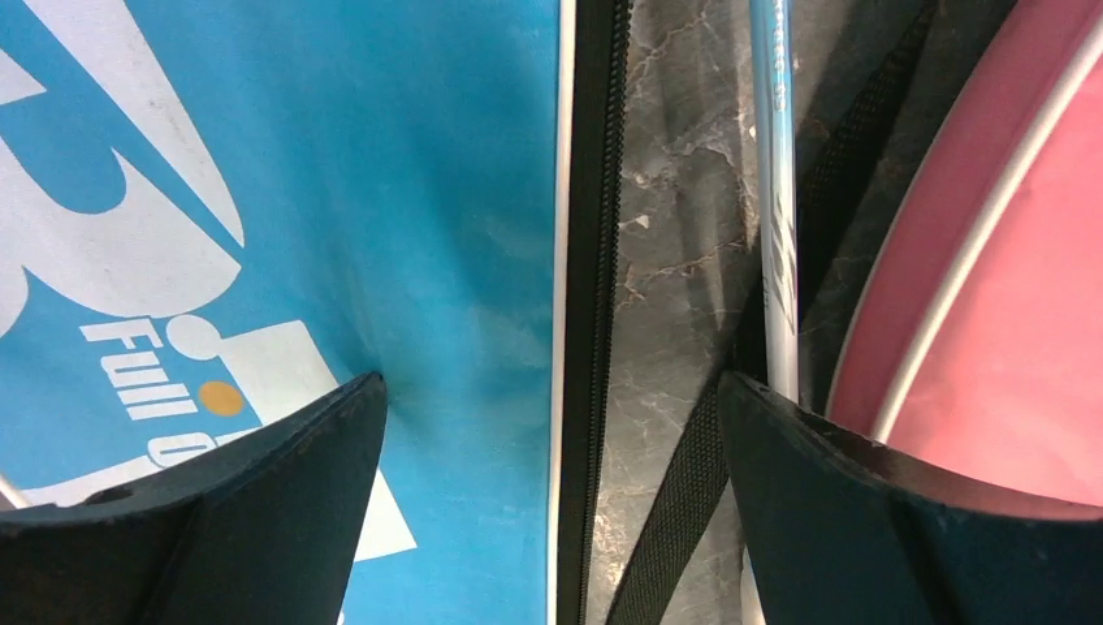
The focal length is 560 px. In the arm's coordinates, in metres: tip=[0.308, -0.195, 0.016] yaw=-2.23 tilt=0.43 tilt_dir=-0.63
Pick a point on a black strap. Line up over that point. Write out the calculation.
Black strap: pixel (840, 175)
Going straight down, the gripper lands at: (553, 379)
Gap right in the picture ≈ 0.067 m
Gap up in the picture ≈ 0.054 m
Picture right, in the arm's axes = (cos(yaw), sin(yaw)) = (cos(-2.23), sin(-2.23)) = (-0.612, -0.790)
Picture up, in the arm's axes = (-sin(yaw), cos(yaw)) = (0.790, -0.612)
Move = gap right × picture right + gap up × picture up = 0.067 × (-0.612, -0.790) + 0.054 × (0.790, -0.612) = (0.002, -0.086) m
New position = tip + move = (0.308, -0.195) + (0.002, -0.086) = (0.310, -0.281) m
Distance to move = √(0.002² + (-0.086)²) = 0.086 m
Lined up before the move (within 0.02 m)? 0.086 ≥ 0.02, so no
